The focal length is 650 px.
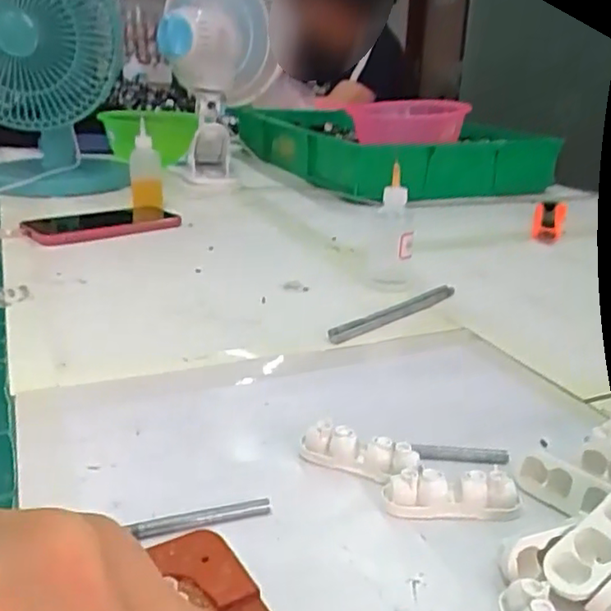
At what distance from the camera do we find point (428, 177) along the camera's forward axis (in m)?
0.97

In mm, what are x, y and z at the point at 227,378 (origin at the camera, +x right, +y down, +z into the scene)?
(-49, 46, 409)

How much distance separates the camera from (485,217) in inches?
34.71

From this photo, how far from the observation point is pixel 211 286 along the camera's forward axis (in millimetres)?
575

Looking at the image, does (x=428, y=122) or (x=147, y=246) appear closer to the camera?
(x=147, y=246)

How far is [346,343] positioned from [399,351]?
1.48 inches

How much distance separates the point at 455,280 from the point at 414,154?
386 mm

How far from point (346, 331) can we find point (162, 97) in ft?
4.54

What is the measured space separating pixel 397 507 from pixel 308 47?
242.0cm

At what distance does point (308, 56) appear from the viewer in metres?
2.59

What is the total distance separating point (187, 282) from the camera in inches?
23.30

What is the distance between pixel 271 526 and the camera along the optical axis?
28.7cm

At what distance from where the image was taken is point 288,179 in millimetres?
1060

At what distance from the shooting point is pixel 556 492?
304 mm

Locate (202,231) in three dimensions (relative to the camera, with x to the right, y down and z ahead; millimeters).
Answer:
(-118, -84, 745)

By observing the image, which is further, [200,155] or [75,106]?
[200,155]

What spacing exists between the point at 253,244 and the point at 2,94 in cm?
45.3

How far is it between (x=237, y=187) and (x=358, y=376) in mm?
610

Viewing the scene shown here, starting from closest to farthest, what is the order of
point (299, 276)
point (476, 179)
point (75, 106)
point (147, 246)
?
point (299, 276), point (147, 246), point (75, 106), point (476, 179)

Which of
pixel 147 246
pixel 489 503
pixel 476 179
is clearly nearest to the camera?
pixel 489 503

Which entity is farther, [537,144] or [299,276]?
[537,144]

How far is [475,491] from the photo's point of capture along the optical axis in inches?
11.63

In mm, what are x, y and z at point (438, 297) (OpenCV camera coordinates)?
(113, -7, 554)
